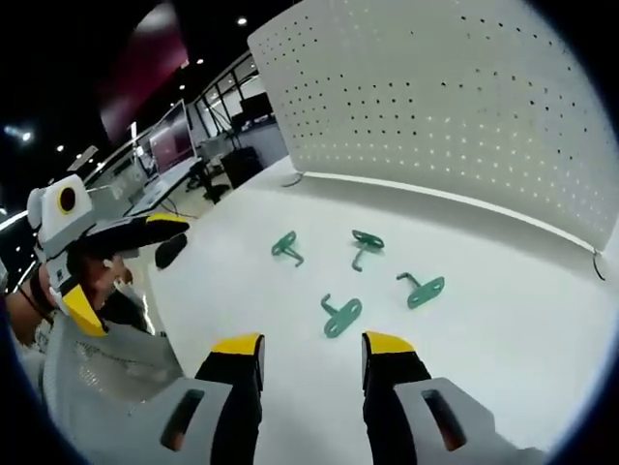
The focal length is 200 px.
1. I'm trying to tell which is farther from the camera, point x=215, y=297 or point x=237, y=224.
point x=237, y=224
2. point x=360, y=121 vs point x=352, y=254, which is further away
point x=360, y=121
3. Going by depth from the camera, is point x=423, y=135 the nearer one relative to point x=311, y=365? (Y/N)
N
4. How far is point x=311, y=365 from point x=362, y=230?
about 7.3 in
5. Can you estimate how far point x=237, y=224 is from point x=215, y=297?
about 7.0 in
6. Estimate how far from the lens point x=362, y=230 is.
about 10.9 in
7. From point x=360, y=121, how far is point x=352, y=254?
about 8.5 in
